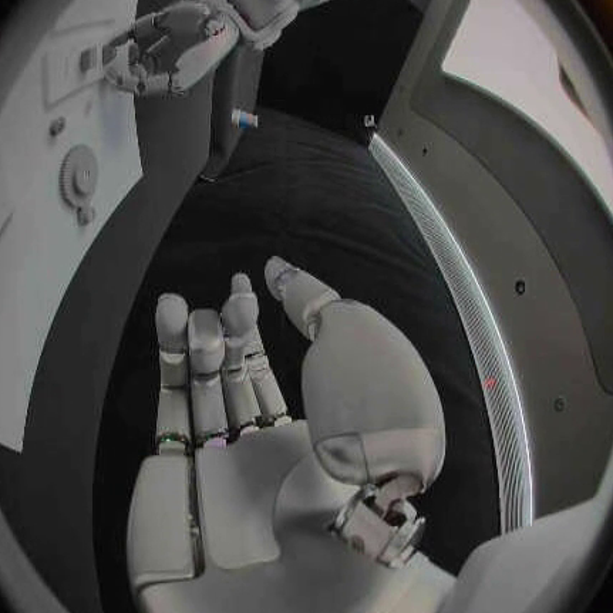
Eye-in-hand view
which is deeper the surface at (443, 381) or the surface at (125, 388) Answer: That's the surface at (443, 381).
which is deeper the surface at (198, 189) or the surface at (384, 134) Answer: That's the surface at (384, 134).
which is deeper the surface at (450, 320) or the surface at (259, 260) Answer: That's the surface at (450, 320).
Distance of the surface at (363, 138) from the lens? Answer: That's 2.481 m.
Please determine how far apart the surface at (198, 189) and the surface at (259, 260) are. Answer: Roughly 0.557 m.
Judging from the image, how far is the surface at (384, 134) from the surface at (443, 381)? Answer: I'd say 2.634 m.
